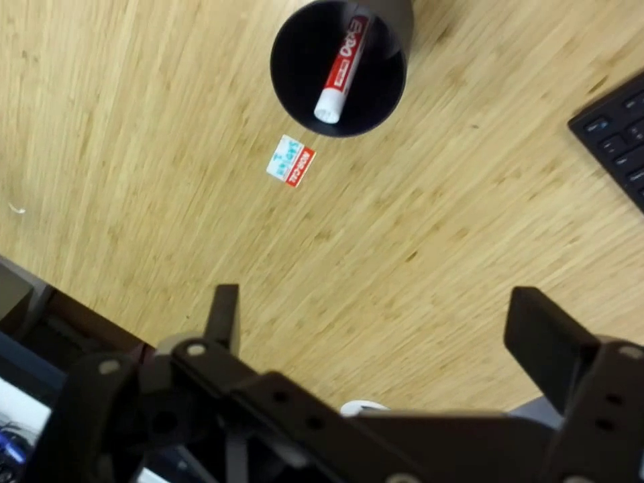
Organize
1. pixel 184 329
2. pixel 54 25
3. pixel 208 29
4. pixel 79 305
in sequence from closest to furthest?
pixel 208 29 → pixel 54 25 → pixel 184 329 → pixel 79 305

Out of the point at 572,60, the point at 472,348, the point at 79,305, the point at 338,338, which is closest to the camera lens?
the point at 572,60

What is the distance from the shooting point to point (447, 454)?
0.287 feet

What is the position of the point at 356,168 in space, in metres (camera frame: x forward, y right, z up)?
(0.494, 0.034, 0.073)

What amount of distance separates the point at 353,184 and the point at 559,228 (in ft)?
0.650

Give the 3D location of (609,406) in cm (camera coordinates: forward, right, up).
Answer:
(9.3, 5.2, -3.0)

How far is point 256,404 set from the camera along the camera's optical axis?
0.088m

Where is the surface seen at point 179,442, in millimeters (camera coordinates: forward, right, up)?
(113, -33, -47)

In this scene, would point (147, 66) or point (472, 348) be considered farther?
point (472, 348)

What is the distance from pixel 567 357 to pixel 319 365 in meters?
0.601

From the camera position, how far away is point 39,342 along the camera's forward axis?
1069 millimetres

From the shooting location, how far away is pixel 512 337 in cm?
16.4

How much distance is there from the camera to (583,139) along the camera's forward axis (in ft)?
1.368

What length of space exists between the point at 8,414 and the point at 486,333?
0.776m

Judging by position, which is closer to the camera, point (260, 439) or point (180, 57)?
point (260, 439)

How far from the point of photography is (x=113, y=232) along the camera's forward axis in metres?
0.641

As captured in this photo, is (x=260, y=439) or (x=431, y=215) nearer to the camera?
(x=260, y=439)

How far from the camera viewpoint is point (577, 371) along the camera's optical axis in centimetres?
13.0

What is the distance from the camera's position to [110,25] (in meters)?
0.459

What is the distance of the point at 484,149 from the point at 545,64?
3.30 inches

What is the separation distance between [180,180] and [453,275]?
32.5 centimetres

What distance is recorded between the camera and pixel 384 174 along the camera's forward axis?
0.492 m

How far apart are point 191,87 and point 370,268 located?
277 mm
